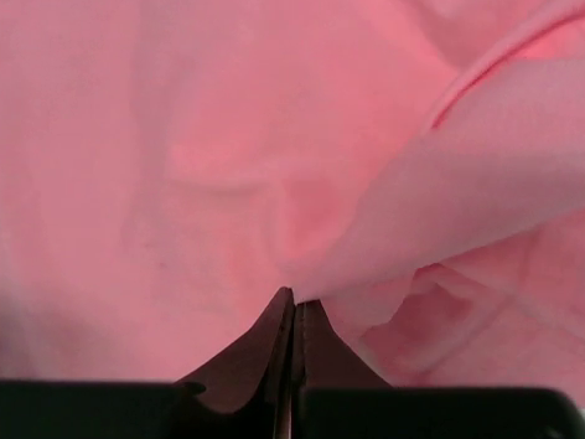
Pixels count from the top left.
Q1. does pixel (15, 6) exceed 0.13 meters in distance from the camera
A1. yep

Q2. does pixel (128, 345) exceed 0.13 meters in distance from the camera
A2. yep

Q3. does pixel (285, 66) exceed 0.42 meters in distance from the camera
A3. nope

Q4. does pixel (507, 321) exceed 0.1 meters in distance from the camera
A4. yep

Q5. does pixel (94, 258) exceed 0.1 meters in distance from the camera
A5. yep

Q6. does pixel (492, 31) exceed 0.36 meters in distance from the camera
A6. nope

